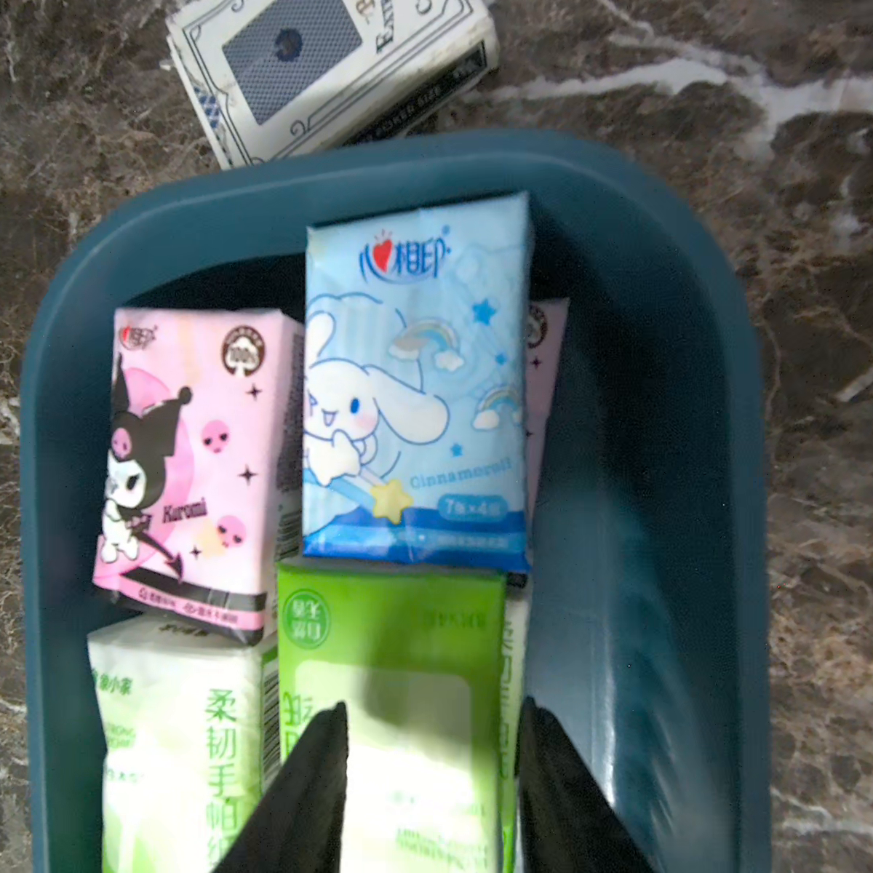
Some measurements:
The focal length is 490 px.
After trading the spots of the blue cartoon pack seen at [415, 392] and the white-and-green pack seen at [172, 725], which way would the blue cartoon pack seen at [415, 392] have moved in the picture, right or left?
left
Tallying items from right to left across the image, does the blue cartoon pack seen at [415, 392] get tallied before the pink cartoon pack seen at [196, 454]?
yes
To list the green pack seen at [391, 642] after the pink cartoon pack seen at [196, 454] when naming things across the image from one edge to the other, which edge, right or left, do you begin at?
left
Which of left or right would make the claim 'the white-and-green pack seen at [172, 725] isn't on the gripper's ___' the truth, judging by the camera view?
right
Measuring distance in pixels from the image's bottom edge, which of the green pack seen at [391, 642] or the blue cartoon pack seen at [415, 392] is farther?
the blue cartoon pack
